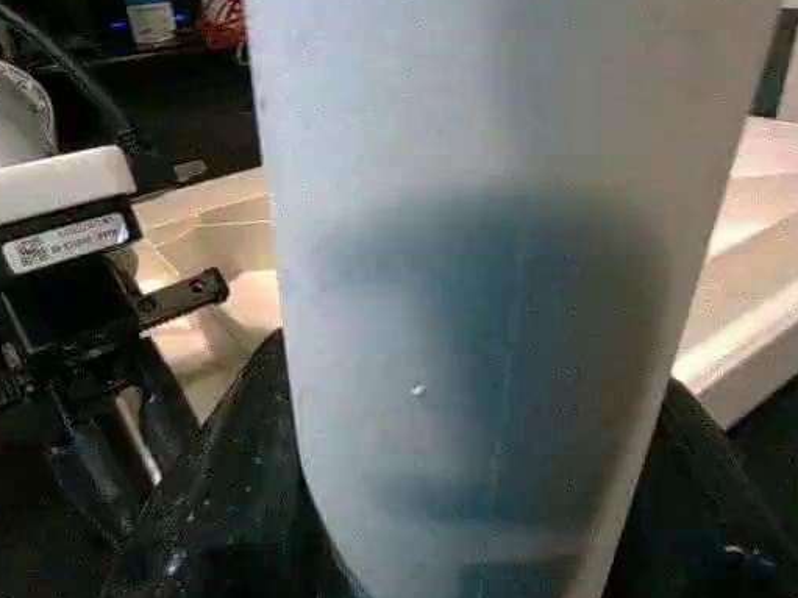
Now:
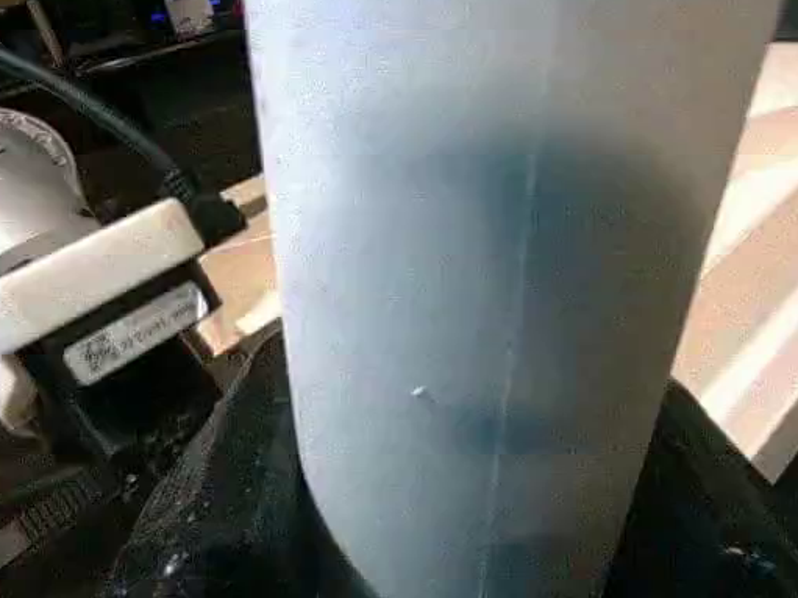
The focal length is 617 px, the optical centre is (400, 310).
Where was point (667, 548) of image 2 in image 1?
on the gripper
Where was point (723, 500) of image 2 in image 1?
on the gripper
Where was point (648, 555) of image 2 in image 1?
on the gripper
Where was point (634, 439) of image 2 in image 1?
on the gripper
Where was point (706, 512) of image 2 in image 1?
on the gripper
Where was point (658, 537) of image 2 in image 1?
on the gripper
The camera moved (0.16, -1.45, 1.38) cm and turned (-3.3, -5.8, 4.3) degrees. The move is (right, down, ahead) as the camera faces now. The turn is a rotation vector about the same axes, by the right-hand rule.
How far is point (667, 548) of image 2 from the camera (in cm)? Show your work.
Same point in image 1: it moves with the camera, so can't triangulate
Depth ≈ 6.8 cm
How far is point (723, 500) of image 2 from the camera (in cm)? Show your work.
Same point in image 1: it moves with the camera, so can't triangulate
Depth ≈ 6.4 cm
